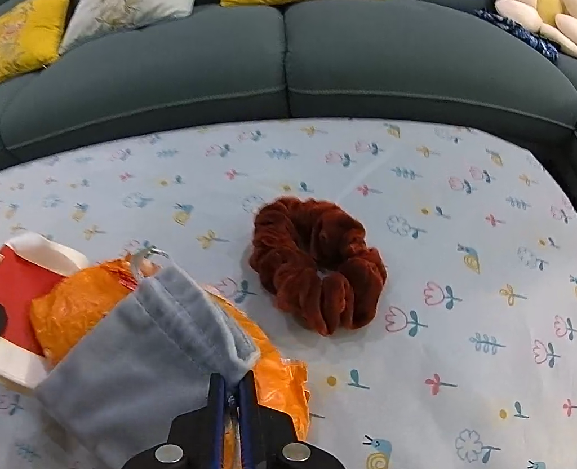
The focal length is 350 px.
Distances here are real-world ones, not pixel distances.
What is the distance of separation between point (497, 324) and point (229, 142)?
0.799 ft

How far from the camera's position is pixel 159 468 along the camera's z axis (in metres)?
0.061

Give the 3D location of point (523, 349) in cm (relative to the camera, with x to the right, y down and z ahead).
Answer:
(14.1, 5.7, 16.3)

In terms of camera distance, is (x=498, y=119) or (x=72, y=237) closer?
(x=72, y=237)

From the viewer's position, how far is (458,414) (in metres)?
0.145

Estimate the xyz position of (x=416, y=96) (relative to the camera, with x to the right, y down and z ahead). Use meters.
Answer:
(0.251, -0.272, 0.606)

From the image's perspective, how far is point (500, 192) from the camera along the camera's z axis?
0.245 metres

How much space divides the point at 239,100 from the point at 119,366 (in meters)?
0.608

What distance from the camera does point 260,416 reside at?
0.288 feet

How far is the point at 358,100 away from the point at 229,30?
0.313 meters

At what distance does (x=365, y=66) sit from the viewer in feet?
1.934

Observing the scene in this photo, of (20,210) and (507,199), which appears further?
(20,210)

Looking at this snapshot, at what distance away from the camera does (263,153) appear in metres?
0.278

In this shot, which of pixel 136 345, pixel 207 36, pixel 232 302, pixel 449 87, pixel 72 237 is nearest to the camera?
pixel 136 345

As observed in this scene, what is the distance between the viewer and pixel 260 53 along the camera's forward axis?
611mm

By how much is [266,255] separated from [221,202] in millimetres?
75

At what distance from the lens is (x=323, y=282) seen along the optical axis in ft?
0.556

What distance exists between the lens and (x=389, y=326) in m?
0.178

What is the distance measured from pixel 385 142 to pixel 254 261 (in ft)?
0.541

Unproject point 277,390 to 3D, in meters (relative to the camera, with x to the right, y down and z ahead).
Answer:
(-0.003, 0.060, 0.125)

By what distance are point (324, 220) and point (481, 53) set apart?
0.682m

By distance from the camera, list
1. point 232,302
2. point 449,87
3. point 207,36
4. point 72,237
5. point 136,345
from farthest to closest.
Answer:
point 207,36, point 449,87, point 72,237, point 232,302, point 136,345
